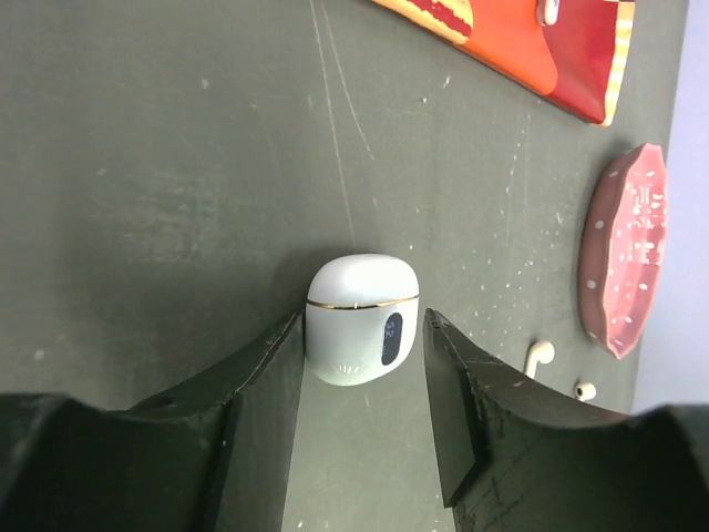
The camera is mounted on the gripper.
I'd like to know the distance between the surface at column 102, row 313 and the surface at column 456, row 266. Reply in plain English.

They're about 163 mm apart.

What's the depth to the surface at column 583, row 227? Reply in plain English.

The surface at column 583, row 227 sits about 348 mm away.

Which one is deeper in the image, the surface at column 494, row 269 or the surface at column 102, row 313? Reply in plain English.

I think the surface at column 494, row 269.

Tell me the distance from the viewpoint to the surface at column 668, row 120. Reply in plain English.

Its depth is about 506 mm.

